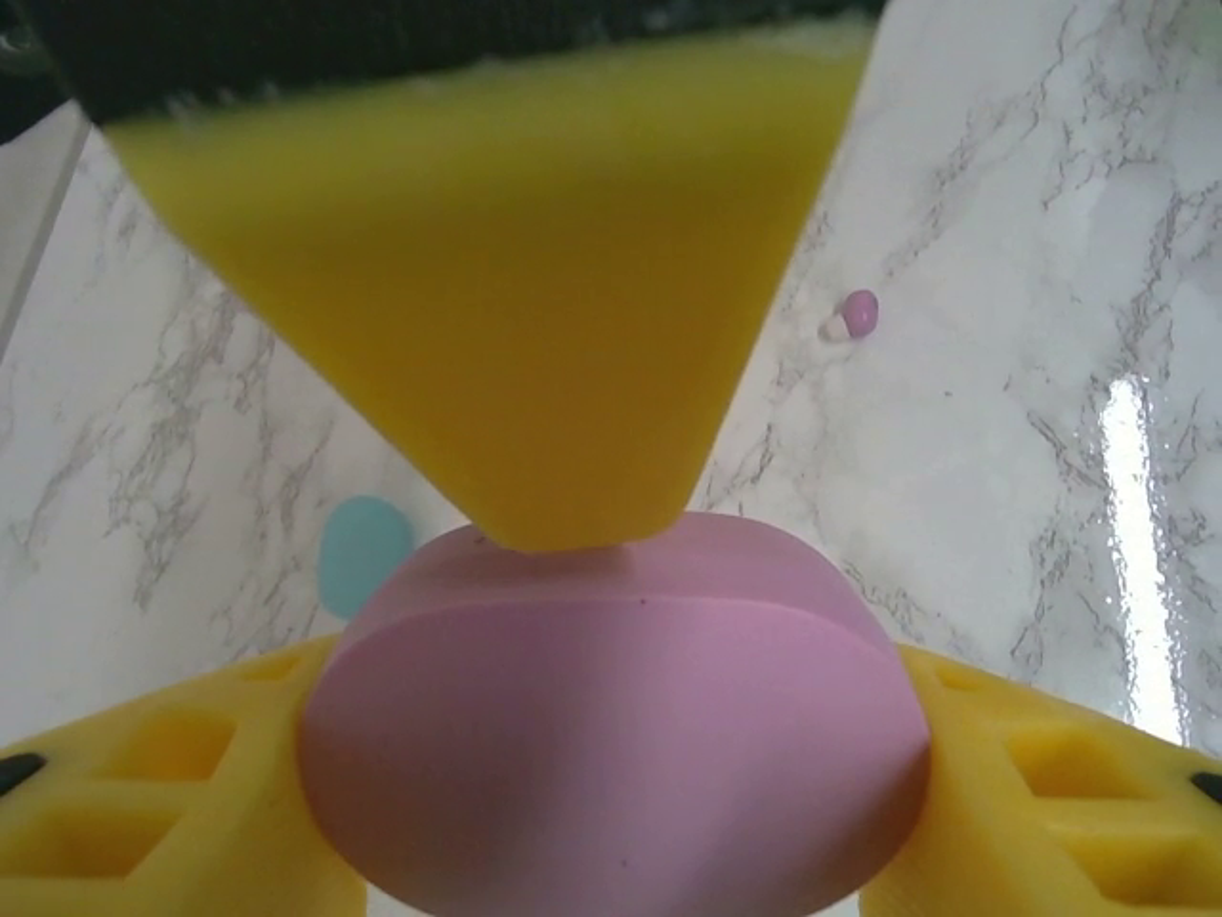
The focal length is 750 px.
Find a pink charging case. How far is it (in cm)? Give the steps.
Pixel: (673, 725)
Opposite edges: (302, 715), (921, 715)
Apparent size = 921 - 302 = 619 px
Actual size ~ 5.4 cm
Depth = focal length * actual size / apparent size = 750 * 5.4 / 619 = 6.5 cm
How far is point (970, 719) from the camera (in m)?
0.066
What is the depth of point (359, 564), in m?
0.343
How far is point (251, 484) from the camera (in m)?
0.404
